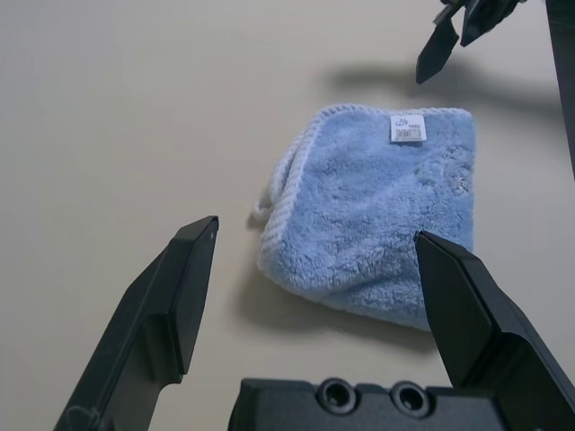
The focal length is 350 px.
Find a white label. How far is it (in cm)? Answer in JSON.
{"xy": [408, 127], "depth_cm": 27.4}
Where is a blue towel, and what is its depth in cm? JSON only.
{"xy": [350, 195], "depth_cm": 24.4}
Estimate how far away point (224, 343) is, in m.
0.206
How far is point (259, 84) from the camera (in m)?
0.357
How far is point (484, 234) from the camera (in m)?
0.241
